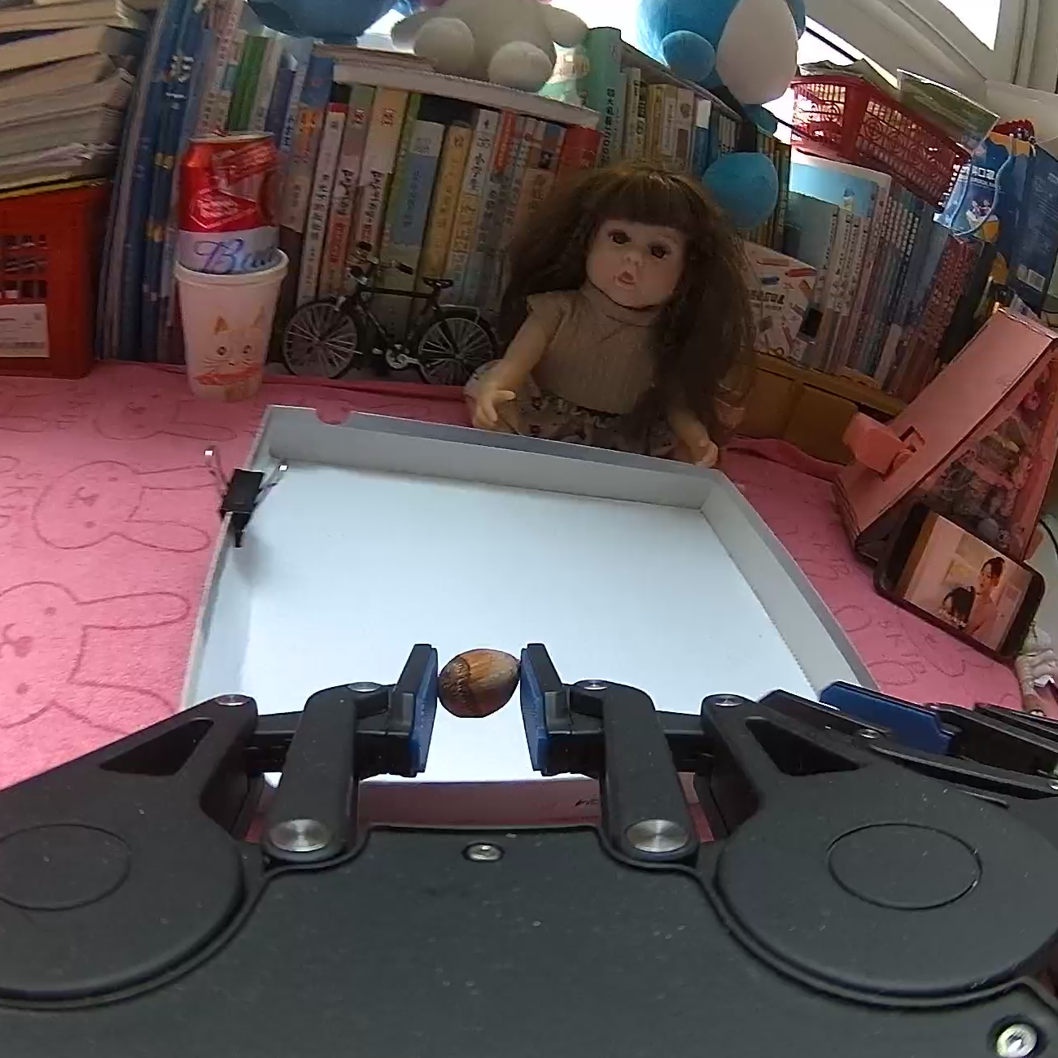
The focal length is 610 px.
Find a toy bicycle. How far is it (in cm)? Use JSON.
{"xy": [390, 334], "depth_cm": 46.2}
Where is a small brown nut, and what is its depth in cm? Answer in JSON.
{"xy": [477, 682], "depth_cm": 14.7}
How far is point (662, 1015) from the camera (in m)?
0.035
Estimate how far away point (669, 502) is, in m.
0.404
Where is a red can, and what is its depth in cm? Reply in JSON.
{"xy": [229, 187], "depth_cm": 30.0}
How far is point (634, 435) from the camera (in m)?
0.434
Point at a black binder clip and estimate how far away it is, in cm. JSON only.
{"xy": [243, 497], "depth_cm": 25.2}
